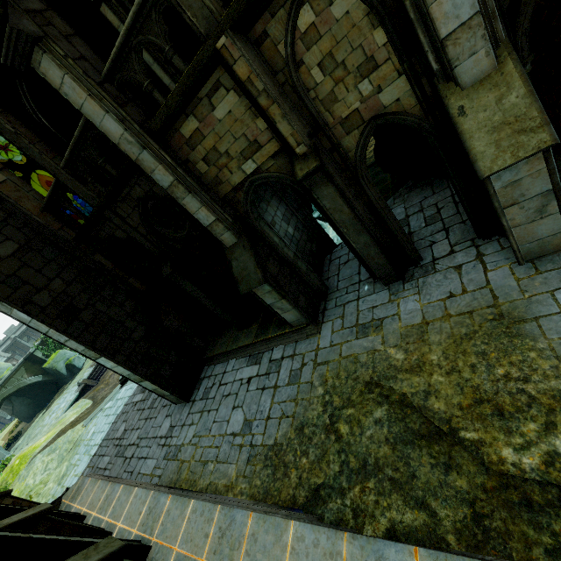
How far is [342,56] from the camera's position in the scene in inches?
191

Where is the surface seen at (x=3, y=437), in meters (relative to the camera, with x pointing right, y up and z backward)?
(-35.22, -20.04, -35.72)

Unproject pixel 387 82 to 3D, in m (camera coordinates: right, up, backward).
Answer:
(1.89, 3.50, -4.97)

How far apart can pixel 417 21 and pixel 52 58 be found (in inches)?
261

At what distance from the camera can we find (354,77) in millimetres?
5031

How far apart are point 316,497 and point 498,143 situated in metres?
6.89

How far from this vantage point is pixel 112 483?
405 inches

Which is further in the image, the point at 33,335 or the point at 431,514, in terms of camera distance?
the point at 33,335

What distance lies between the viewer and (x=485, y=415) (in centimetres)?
450

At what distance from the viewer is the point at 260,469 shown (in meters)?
6.73

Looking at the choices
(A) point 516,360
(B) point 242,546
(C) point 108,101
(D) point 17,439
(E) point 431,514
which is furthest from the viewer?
(D) point 17,439

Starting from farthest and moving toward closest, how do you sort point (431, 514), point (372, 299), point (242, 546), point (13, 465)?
point (13, 465) → point (372, 299) → point (242, 546) → point (431, 514)

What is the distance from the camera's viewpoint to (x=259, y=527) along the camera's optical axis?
18.0 feet

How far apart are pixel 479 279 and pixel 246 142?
5911mm

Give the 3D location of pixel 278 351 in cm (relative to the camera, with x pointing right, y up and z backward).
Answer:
(-7, -235, -922)

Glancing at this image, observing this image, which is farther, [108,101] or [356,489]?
[108,101]

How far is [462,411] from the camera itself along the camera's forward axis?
475 centimetres

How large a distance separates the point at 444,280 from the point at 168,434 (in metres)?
10.6

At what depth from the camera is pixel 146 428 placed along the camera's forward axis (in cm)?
1192

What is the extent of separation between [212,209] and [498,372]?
693 cm

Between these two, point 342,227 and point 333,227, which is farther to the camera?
point 333,227

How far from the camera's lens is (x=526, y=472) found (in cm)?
381

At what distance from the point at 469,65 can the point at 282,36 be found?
302cm
